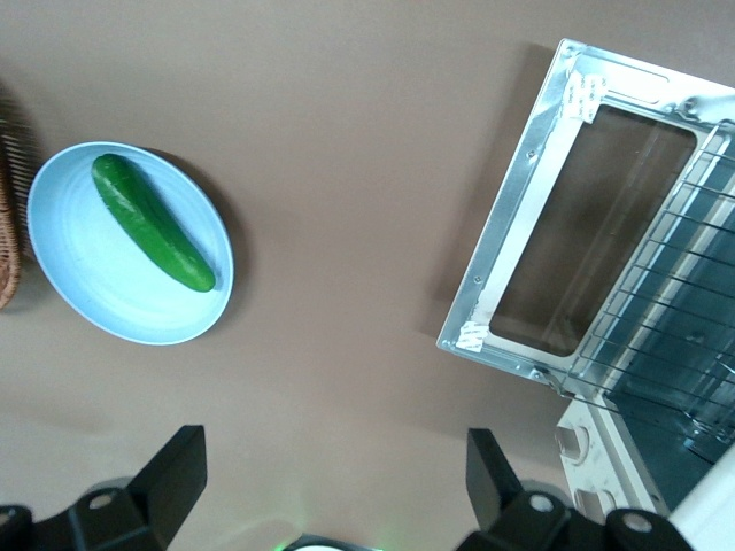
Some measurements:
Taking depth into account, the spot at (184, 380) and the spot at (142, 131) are 0.304 m apart.
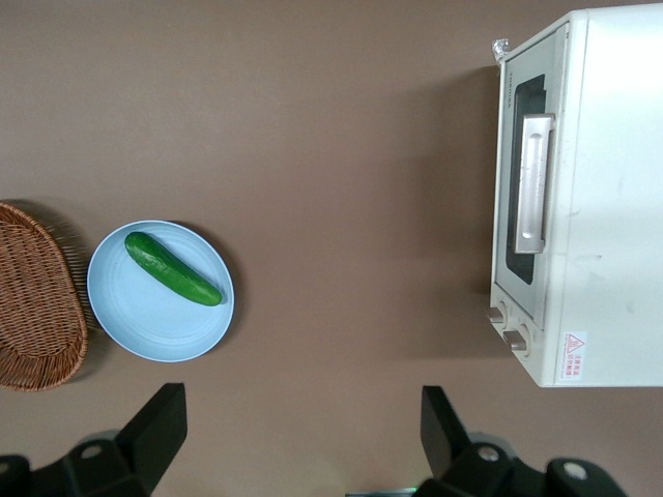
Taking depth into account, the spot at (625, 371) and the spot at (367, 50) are 0.482 m apart.
